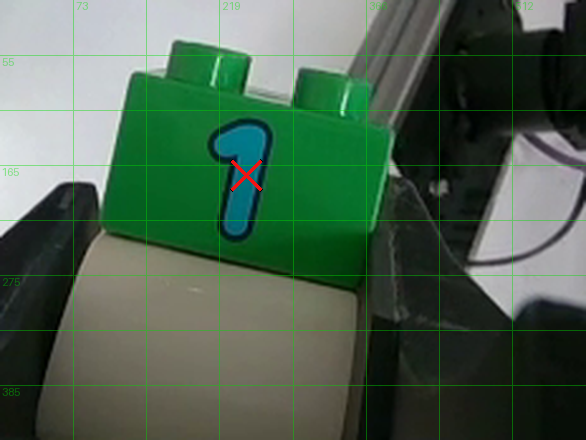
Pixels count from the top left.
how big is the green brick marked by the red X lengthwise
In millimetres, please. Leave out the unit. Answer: 31
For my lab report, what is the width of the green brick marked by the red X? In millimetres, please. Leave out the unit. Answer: 19
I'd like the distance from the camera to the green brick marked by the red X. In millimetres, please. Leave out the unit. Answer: 116
